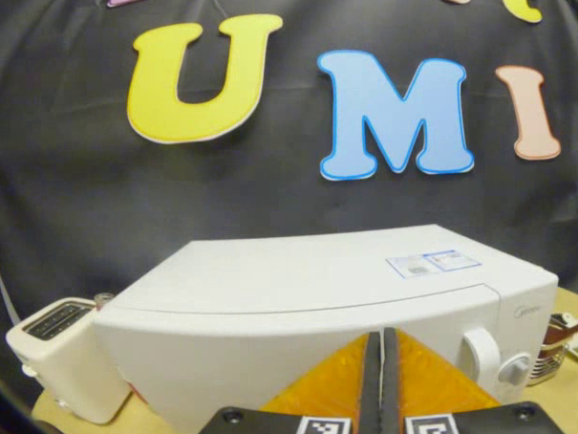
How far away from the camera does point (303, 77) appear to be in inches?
22.77

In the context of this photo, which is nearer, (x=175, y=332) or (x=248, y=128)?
(x=175, y=332)

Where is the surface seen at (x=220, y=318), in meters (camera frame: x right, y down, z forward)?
(-0.056, 0.085, 0.216)

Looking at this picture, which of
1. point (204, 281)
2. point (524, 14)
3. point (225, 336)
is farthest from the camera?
point (524, 14)

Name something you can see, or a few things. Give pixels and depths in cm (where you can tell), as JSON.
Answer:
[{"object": "white microwave", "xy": [301, 303], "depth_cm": 23.4}, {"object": "white toaster", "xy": [62, 356]}]

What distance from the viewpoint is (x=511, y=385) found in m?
0.213

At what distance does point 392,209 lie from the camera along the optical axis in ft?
1.974

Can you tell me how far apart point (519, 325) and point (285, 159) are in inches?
19.95

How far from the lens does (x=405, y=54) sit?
577 mm

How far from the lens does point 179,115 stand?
57.1 centimetres

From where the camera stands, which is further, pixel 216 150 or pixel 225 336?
pixel 216 150

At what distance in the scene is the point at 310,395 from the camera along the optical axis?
0.312 ft

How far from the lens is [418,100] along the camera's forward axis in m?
0.580

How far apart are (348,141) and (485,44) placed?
529mm

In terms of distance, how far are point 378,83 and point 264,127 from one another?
0.268 meters

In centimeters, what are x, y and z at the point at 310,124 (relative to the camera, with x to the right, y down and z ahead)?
(3.6, -20.8, 58.6)

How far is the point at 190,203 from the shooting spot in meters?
0.595

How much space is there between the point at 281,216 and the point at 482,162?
0.481 meters
